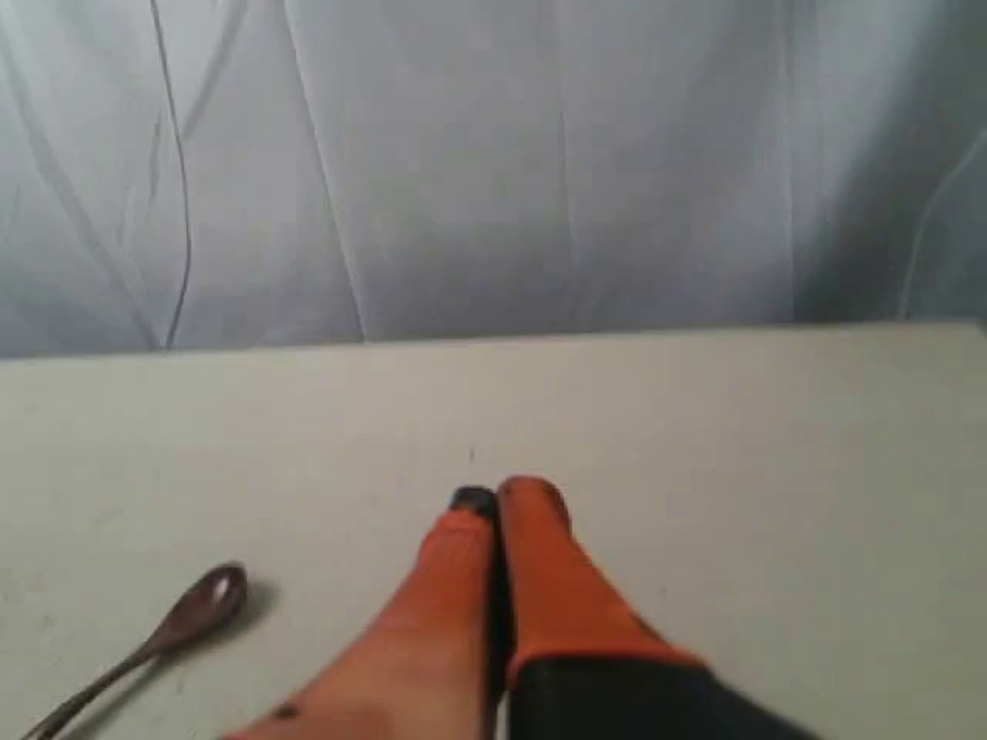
[request] Need the left-right offset of the spoon at (x=170, y=629) wrt the fingertips.
[reply] left 185 mm
[request] How far must I push the gripper forward so the fingertips line up with the spoon at (x=170, y=629)?
[reply] 260 mm
[request] Going by the picture from the wrist, should the gripper shift up or shift down to point at the spoon at (x=170, y=629)?
[reply] down
